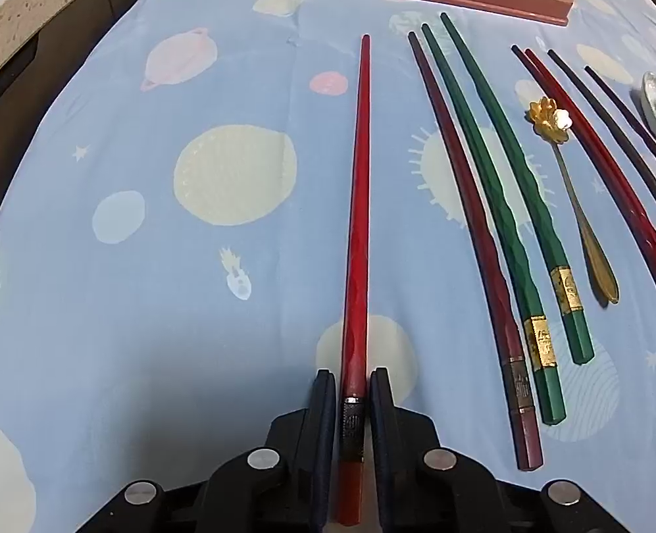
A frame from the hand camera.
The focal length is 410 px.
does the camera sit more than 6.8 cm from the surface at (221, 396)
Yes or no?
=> yes
